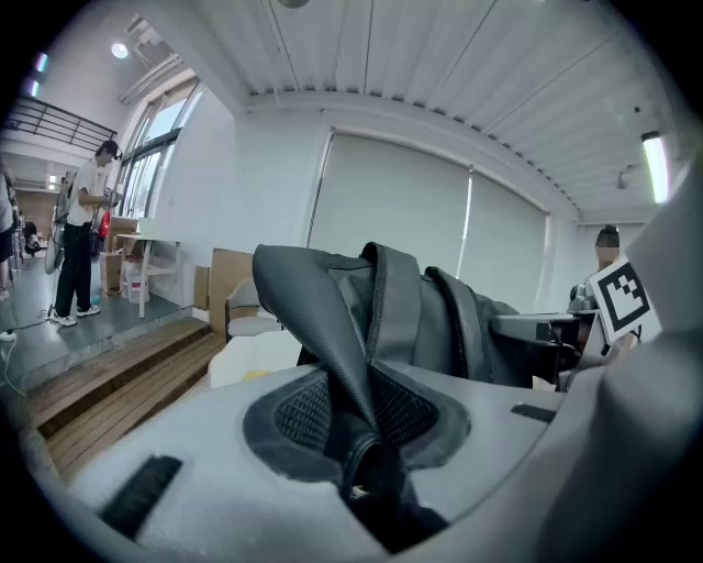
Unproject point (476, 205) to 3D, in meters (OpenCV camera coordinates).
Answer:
(1.541, -0.946, 1.671)

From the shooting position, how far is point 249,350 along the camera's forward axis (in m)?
1.066

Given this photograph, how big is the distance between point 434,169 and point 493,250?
1263mm

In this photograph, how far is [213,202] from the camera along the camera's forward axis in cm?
141.8

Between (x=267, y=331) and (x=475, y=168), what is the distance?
9.480 ft

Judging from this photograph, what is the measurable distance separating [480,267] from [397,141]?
182.2 cm

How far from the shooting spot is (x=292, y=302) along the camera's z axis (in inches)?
3.97

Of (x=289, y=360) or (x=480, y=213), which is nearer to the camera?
(x=289, y=360)

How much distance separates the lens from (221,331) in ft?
5.057

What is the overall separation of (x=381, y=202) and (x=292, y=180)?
0.938 m

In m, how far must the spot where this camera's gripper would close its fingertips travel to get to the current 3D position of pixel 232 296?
1.566

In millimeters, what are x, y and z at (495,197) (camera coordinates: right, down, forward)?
(1912, -1115, 1653)

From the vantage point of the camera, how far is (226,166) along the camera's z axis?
1363 mm

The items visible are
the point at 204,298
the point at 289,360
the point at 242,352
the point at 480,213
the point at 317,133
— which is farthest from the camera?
the point at 480,213

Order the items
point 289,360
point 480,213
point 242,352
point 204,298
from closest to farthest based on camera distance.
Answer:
point 242,352 < point 289,360 < point 204,298 < point 480,213

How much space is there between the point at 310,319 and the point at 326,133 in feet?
6.916

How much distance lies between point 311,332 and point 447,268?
2039 mm

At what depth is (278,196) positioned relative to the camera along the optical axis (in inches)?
56.91

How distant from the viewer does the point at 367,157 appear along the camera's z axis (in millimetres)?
1589

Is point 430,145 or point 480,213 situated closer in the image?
point 430,145

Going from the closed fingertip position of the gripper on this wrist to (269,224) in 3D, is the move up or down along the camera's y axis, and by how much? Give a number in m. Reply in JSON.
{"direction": "up", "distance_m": 0.606}

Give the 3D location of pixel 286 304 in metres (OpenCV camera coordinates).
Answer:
(-0.042, 0.015, 0.101)

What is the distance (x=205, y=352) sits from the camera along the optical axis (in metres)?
1.111

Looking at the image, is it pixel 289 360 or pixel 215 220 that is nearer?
pixel 289 360

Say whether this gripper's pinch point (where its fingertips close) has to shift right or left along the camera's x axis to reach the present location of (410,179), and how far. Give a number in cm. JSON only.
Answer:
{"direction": "right", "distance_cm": 64.4}

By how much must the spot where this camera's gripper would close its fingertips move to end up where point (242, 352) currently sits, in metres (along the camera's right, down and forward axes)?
(-0.802, 0.463, 0.911)

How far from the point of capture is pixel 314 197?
63.27 inches
